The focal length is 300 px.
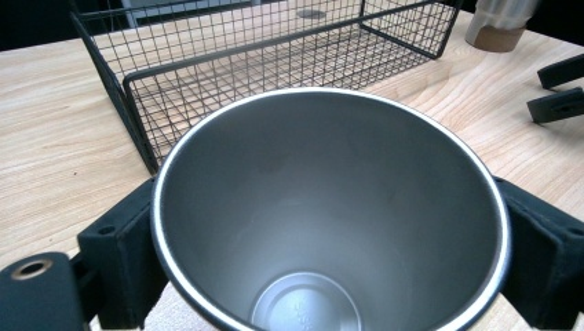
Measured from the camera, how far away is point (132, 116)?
190mm

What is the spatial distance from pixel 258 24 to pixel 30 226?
392 mm

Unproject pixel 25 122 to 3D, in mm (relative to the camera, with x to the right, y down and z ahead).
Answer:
(-244, -40, 271)

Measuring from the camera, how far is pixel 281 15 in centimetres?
49.2

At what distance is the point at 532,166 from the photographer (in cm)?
24.7

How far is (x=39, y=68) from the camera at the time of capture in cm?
34.3

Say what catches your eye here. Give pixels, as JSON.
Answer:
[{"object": "cup", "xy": [331, 207]}]

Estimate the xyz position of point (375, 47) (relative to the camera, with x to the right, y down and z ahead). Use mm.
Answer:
(114, -162, 409)

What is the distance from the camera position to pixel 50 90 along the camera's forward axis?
12.21 inches

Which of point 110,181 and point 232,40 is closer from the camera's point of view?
point 110,181

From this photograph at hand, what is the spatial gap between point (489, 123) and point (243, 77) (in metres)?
0.259

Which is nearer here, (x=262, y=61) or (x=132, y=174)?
(x=132, y=174)

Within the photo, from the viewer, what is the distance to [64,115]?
0.280 m

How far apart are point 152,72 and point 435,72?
322mm

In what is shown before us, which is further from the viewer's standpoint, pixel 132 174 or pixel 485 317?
pixel 132 174

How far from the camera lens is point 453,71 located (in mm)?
367

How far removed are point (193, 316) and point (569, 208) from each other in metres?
0.265

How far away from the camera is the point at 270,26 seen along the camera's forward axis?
45.4 centimetres
